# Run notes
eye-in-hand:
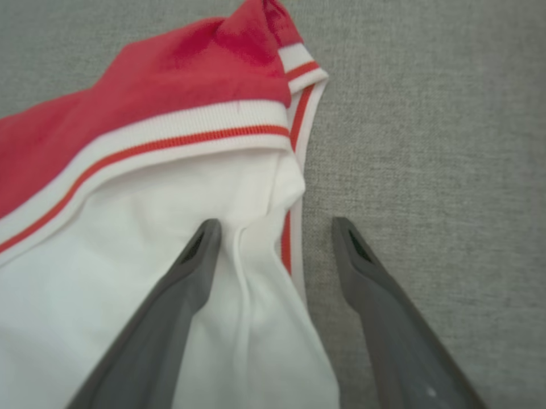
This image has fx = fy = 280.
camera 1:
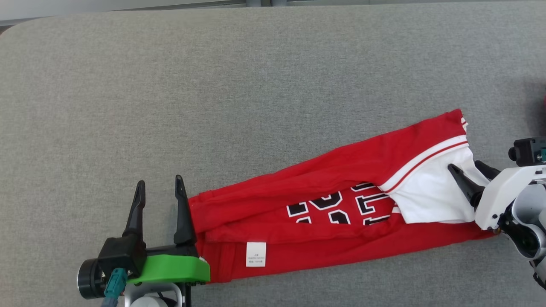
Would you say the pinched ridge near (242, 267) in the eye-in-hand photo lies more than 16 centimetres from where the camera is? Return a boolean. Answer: False
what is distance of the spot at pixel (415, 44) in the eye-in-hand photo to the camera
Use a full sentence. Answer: From the lens, the spot at pixel (415, 44) in the eye-in-hand photo is about 11.7 centimetres away.
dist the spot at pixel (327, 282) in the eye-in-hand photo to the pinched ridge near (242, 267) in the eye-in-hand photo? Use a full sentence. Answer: The Euclidean distance from the spot at pixel (327, 282) in the eye-in-hand photo to the pinched ridge near (242, 267) in the eye-in-hand photo measures 3.0 centimetres.
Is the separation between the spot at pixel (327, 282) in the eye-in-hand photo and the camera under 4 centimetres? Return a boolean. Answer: False
